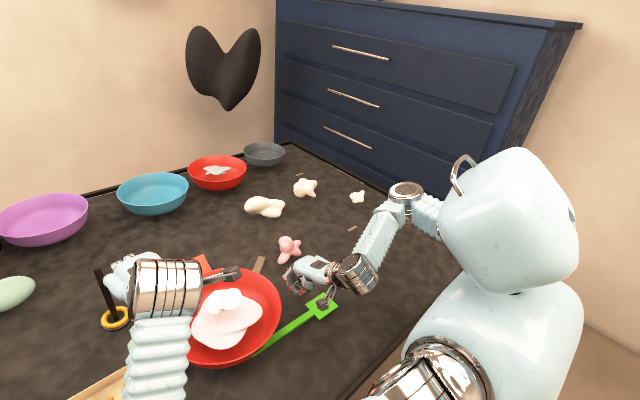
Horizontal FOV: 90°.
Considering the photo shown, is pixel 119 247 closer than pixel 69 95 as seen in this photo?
Yes

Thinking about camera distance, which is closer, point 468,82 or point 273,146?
point 468,82

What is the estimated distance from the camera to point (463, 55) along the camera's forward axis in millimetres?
1546

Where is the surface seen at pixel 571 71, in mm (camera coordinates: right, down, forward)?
(1315, -672, 1674)

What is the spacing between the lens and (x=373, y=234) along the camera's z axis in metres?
0.741

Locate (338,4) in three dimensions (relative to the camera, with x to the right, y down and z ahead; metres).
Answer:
(0.115, -1.218, 1.993)

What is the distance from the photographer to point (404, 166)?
1.994m

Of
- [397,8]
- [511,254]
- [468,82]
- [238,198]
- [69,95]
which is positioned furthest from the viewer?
[69,95]

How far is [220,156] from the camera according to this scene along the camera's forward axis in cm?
157.9

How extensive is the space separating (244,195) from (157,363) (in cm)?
116.0

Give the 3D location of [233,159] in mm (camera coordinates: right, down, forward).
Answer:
(-427, -200, 1578)

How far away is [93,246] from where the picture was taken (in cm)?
110.7

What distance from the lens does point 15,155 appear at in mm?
2108

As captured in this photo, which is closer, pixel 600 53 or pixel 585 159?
pixel 600 53

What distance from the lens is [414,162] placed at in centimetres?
193.3

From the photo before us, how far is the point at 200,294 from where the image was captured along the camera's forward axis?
14.06 inches

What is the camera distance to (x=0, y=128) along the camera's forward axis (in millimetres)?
2000

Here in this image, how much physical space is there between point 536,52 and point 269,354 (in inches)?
61.31

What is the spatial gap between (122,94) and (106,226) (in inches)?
63.39

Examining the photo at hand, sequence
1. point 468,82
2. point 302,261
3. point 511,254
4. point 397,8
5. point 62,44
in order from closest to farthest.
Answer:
point 511,254, point 302,261, point 468,82, point 397,8, point 62,44

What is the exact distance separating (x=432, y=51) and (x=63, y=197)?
5.817 feet

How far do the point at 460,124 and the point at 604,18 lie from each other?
0.797m

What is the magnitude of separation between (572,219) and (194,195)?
134.9 centimetres
